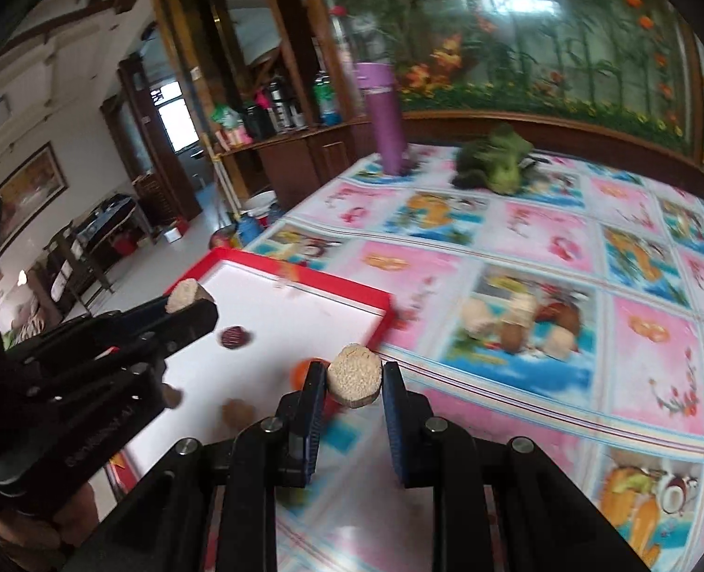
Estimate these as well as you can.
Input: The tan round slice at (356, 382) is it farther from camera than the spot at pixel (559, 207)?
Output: nope
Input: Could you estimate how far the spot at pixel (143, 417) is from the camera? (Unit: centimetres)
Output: 6.6 centimetres or so.
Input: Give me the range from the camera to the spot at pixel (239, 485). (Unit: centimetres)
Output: 5.0 centimetres, roughly.
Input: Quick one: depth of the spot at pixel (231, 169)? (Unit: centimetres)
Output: Maybe 191.8 centimetres.
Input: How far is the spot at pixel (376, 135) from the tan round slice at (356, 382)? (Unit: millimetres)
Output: My estimate is 485 millimetres.
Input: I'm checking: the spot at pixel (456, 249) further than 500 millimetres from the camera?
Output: nope
